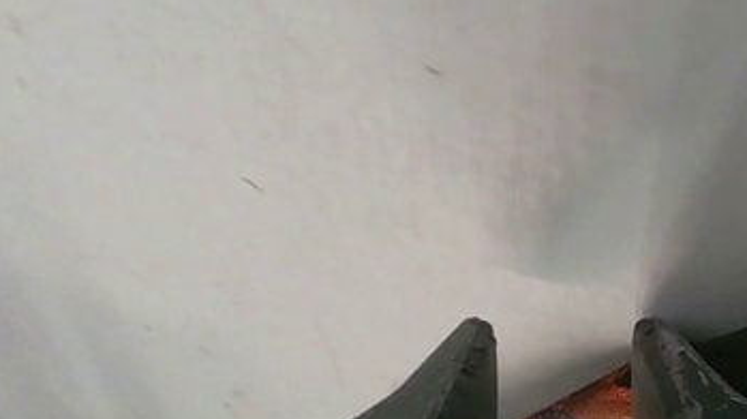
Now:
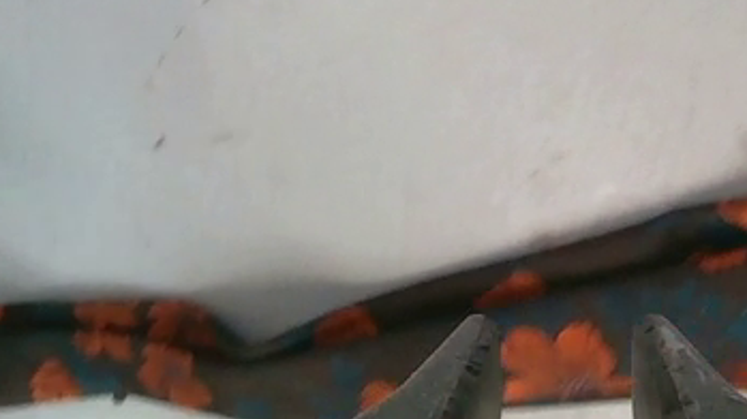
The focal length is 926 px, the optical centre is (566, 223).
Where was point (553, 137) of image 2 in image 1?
[227, 373]
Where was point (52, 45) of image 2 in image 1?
out of view
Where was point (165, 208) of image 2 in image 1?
out of view
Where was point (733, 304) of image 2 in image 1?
out of view
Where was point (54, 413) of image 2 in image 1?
out of view
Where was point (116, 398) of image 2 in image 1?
out of view
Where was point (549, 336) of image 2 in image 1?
out of view
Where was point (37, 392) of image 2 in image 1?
out of view
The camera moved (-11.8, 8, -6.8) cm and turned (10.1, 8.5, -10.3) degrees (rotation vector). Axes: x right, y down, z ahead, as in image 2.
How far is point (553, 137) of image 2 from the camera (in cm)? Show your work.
Same point in image 1: (227, 373)
Lens distortion: small
With the camera's turn undone = (227, 373) rotated by (-10.1, -8.5, 10.3) degrees = (3, 479)
Disparity in x = 3 - 553 = -550 px
Pixels from centre = 3 - 566 = -563 px
Depth = (focal length * move right - pixels from centre * move ahead) / disparity = (926 * (-11.8) - (-563) * (-6.8)) / (-550) = (-10926.8 - 3828.4) / (-550) = -14755.2 / (-550) = 26.8 cm
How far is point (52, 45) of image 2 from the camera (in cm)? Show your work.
Same point in image 1: out of view, so can't triangulate
Depth ≈ 33.3 cm
